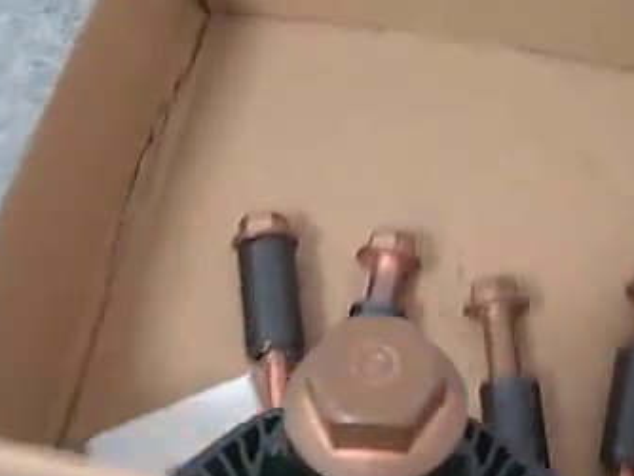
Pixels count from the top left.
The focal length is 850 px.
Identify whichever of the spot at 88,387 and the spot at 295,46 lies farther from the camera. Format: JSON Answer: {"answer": "spot at 295,46"}
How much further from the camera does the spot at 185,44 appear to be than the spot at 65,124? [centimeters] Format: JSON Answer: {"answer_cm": 7.6}
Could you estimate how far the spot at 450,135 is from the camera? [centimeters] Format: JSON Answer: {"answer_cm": 31.0}
